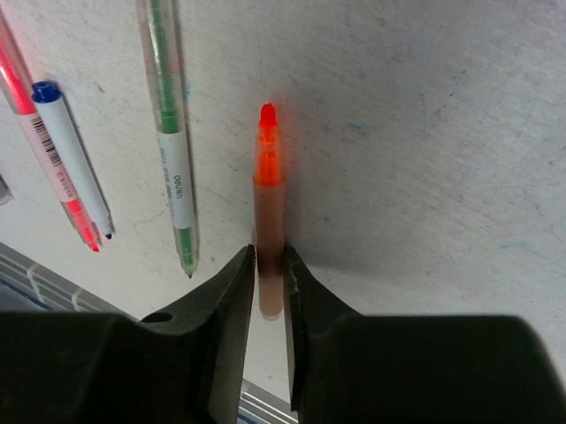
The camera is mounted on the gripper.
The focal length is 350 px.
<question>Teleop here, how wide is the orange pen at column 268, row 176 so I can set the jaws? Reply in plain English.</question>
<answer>10 mm wide.</answer>
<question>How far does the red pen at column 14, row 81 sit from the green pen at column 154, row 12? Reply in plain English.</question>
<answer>It comes to 77 mm.</answer>
